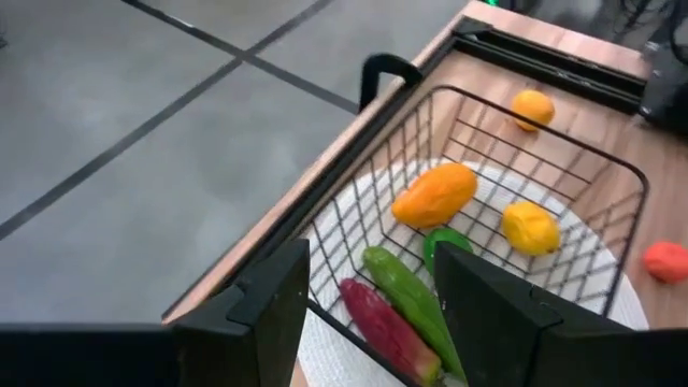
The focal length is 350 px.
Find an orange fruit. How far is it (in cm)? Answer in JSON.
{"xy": [531, 103], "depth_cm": 50.0}
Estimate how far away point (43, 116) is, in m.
1.741
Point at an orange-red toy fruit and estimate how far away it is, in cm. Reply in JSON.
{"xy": [664, 258], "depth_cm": 38.0}
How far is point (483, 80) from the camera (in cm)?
58.7
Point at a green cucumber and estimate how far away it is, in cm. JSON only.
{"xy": [412, 297], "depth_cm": 34.3}
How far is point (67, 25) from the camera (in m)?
2.193
